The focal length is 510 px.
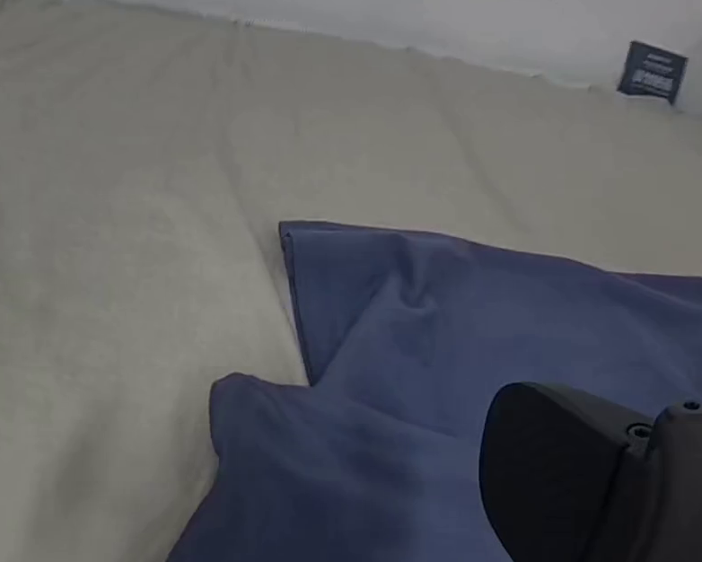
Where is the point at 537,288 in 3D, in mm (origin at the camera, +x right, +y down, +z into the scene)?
(143, 12, 388)

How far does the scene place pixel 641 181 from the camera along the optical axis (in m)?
0.613

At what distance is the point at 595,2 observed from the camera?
0.945 meters

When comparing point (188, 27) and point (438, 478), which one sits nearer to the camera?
point (438, 478)

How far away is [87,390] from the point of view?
240 mm

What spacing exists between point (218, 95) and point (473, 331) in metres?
0.387

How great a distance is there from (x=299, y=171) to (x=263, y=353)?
210 mm

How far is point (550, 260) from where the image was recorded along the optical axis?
16.23 inches

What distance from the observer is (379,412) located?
28.2 centimetres

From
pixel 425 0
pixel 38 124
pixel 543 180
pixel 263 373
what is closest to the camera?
pixel 263 373

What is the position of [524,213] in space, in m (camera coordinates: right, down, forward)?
(0.169, -0.057, 0.486)

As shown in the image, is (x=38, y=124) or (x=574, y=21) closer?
(x=38, y=124)

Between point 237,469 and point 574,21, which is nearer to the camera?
point 237,469

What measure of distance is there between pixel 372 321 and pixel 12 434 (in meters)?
0.210

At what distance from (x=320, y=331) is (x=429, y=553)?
0.467ft

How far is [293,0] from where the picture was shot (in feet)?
3.069

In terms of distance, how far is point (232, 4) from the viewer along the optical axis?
0.935 m

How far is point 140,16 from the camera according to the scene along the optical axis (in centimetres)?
74.5

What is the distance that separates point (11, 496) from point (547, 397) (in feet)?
0.722

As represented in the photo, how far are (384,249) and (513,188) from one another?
23.1cm

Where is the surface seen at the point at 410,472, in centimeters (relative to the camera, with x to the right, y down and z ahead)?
(3.4, 9.9, 26.0)

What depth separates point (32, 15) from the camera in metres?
0.647

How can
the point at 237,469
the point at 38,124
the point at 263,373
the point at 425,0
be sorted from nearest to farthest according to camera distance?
the point at 237,469 → the point at 263,373 → the point at 38,124 → the point at 425,0
